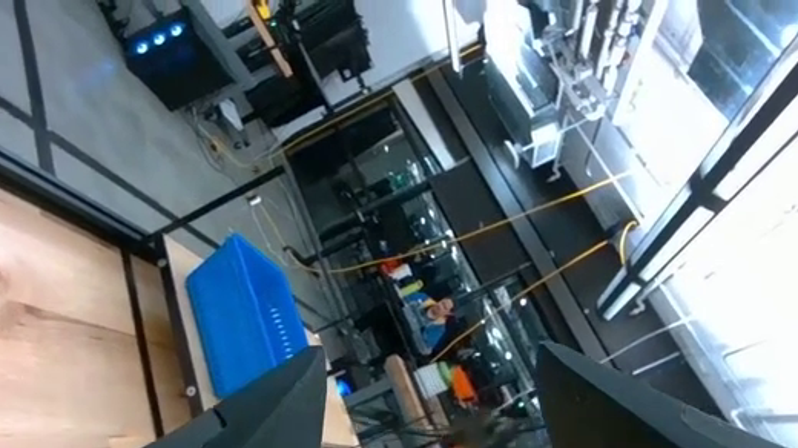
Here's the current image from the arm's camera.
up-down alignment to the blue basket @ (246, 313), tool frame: 0.11 meters down.
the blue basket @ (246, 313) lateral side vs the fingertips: Left.
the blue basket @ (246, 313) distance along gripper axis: 0.29 meters.
